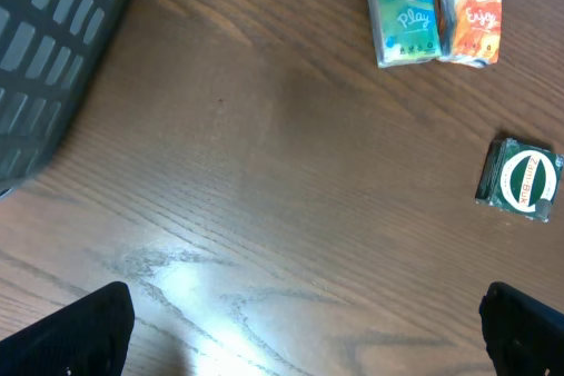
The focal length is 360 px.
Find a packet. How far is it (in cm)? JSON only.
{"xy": [402, 2], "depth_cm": 29.9}
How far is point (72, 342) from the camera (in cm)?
7.2
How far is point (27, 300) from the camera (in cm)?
30.2
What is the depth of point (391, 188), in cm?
33.5
